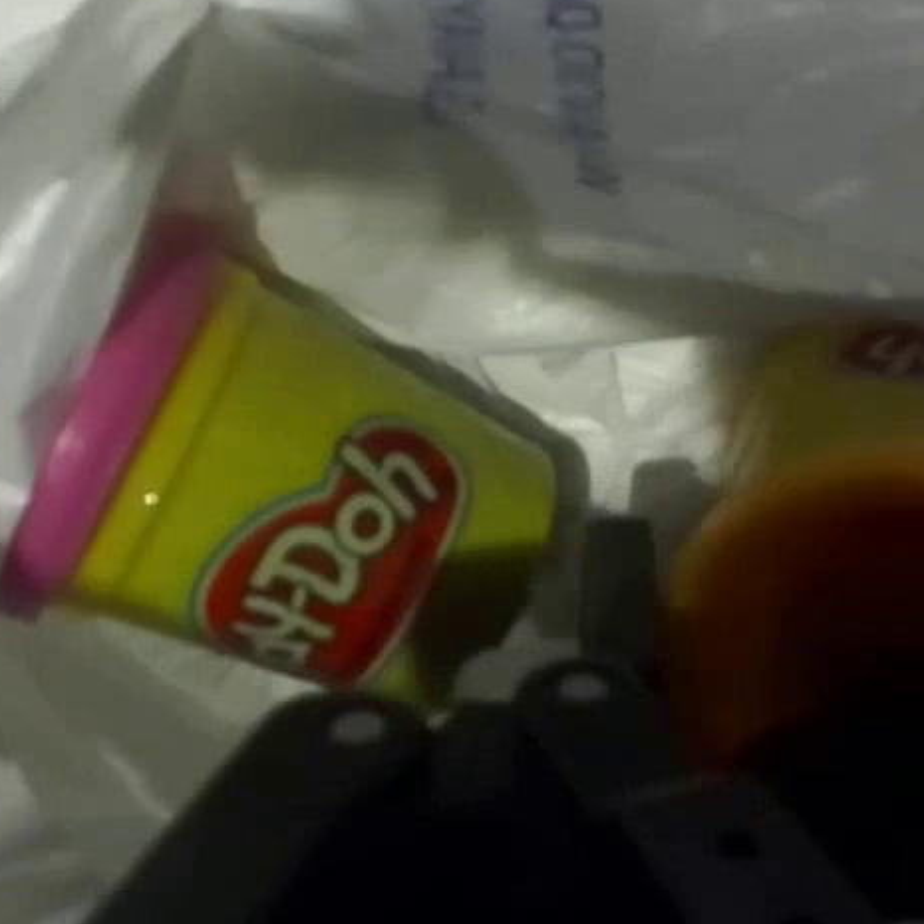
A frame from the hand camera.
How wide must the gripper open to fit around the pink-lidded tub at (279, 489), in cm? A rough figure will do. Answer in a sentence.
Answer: The real width of the pink-lidded tub at (279, 489) is roughly 6 centimeters.
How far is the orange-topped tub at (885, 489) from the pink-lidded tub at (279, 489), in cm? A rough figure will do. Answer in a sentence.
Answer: The segment joining the orange-topped tub at (885, 489) and the pink-lidded tub at (279, 489) has a length of 6 centimeters.
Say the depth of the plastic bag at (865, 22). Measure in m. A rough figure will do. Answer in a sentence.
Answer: Along the camera's viewing axis, the plastic bag at (865, 22) is 0.15 meters out.
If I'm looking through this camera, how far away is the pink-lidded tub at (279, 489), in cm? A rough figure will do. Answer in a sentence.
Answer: The camera sees the pink-lidded tub at (279, 489) at a depth of 16 centimeters.
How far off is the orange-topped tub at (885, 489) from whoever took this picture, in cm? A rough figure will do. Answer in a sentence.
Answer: In this image, the depth of the orange-topped tub at (885, 489) is roughly 14 centimeters.
